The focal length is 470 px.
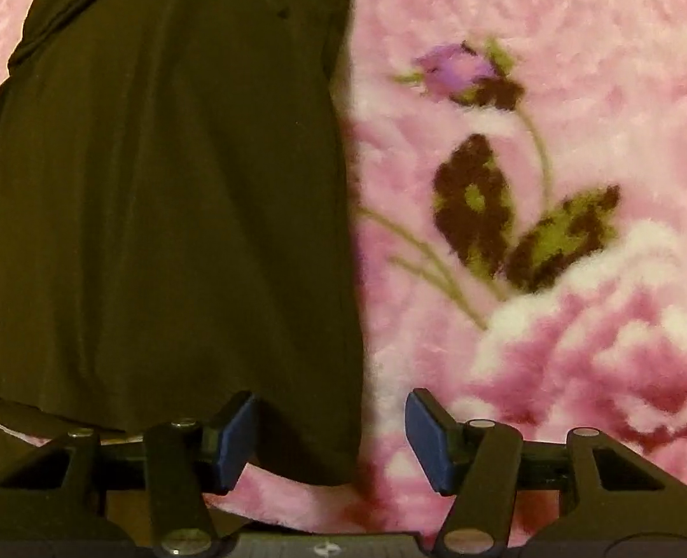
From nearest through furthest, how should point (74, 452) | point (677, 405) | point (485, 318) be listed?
point (74, 452), point (677, 405), point (485, 318)

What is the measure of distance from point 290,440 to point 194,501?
3.74 inches

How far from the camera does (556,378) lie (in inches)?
5.46

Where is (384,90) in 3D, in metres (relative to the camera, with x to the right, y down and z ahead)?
(0.018, -0.082, 0.195)

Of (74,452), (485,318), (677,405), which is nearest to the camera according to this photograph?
(74,452)

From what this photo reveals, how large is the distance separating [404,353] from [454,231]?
0.153ft

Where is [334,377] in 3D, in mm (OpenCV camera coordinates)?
(-3, 34, 161)

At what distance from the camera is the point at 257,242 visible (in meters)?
0.18

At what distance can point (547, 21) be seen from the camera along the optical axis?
166mm

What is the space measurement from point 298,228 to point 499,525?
0.14 metres

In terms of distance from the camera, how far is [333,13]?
8.55 inches

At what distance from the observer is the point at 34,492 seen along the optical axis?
2.31 inches

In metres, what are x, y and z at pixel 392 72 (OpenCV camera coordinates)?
(0.022, -0.092, 0.196)

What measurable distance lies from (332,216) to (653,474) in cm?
13.9

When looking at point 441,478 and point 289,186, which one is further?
point 289,186

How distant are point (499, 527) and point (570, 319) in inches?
3.93

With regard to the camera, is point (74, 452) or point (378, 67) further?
point (378, 67)

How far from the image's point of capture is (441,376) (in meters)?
0.16

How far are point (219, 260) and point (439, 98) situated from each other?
11.1 centimetres

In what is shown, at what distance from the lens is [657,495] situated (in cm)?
6.0

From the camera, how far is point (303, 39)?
0.716 ft

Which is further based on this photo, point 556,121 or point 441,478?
point 556,121

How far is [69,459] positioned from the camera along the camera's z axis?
7.6 centimetres
